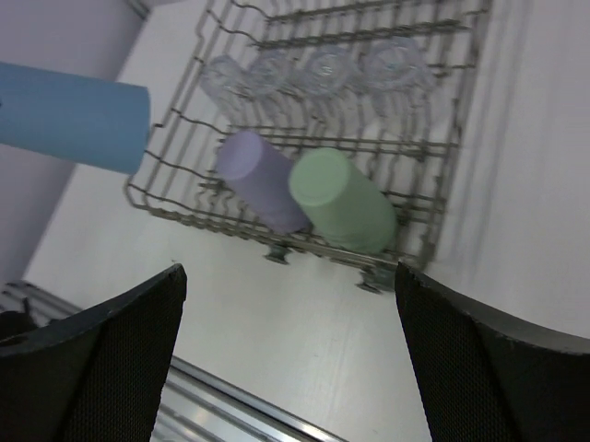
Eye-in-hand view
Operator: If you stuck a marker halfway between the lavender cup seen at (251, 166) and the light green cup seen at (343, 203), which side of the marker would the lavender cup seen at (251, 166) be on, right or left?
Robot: left
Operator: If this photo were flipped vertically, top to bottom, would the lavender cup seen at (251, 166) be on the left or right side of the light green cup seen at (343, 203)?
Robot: left
